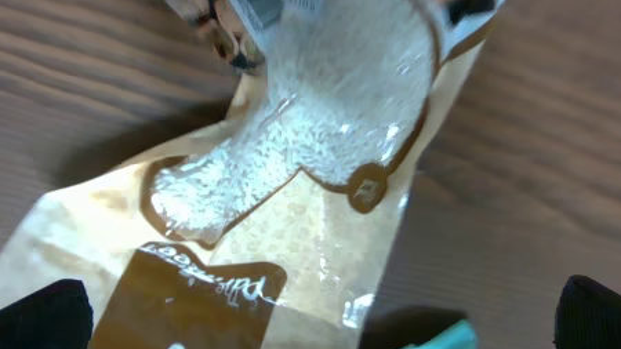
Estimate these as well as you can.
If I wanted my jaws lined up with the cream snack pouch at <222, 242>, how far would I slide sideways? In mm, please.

left: 32 mm

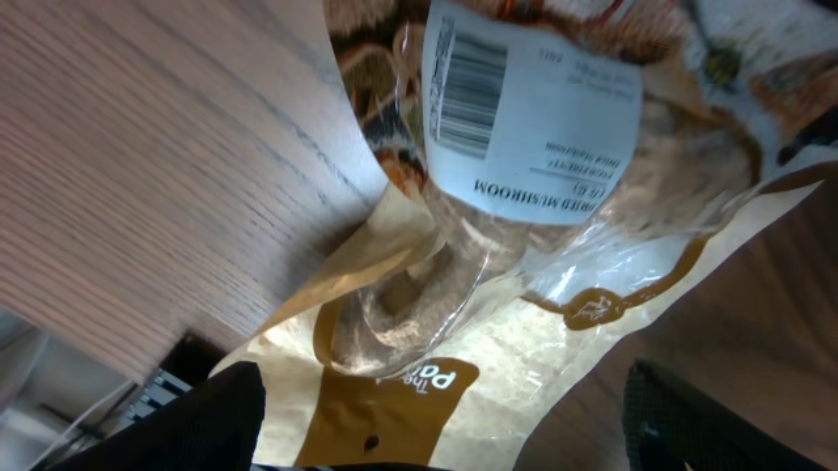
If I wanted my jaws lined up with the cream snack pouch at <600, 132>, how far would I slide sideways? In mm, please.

right: 38 mm

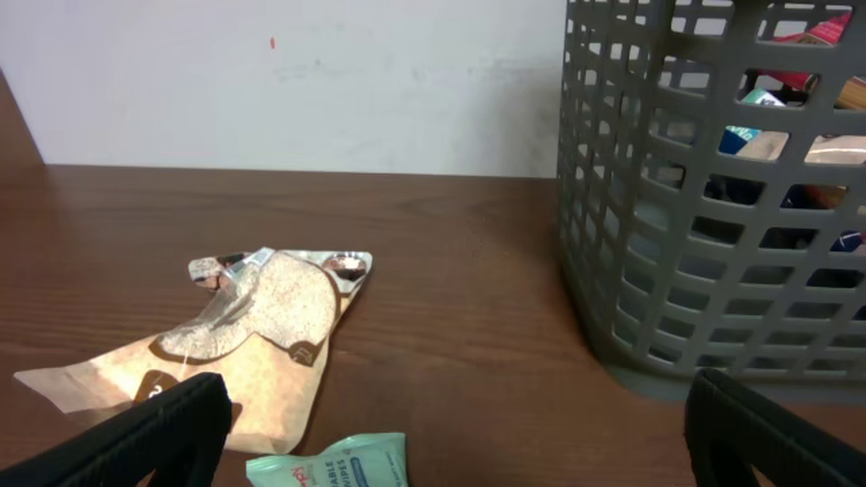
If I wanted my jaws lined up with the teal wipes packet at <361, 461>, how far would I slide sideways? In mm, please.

left: 38 mm

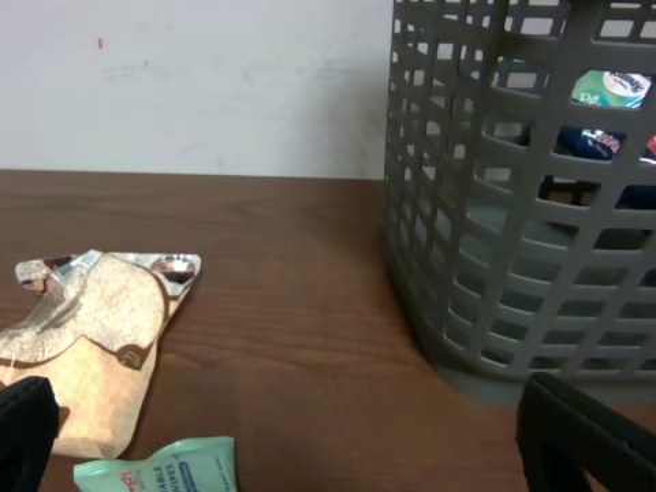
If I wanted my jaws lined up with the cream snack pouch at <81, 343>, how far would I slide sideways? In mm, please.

left: 128 mm

